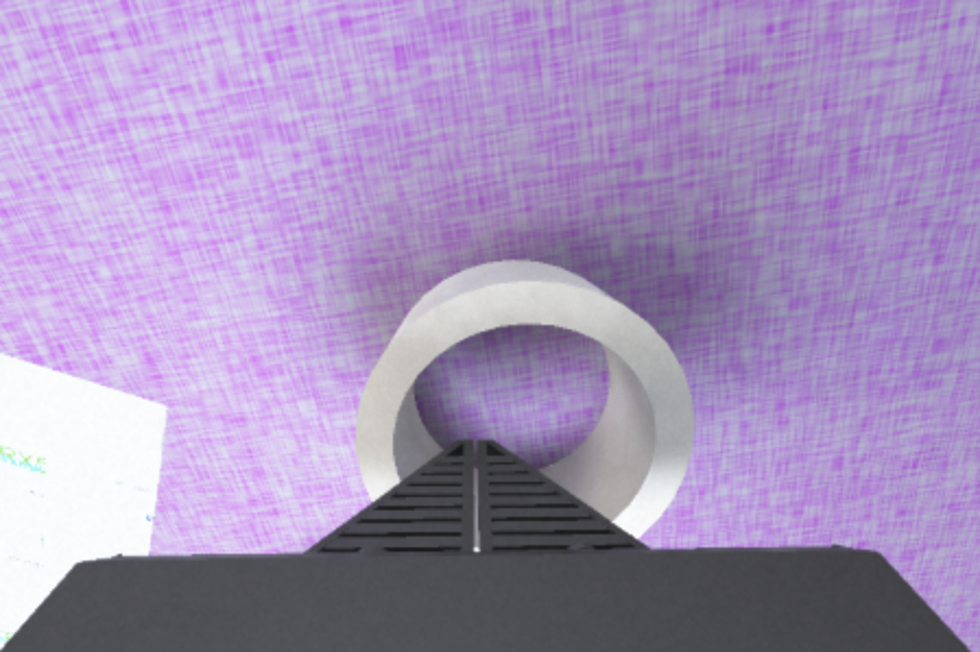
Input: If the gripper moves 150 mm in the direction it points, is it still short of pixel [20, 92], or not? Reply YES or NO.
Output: NO
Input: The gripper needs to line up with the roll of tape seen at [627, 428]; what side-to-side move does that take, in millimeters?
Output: 52 mm to the right
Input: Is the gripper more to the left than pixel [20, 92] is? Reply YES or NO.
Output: NO
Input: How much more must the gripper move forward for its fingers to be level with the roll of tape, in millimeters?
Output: 27 mm
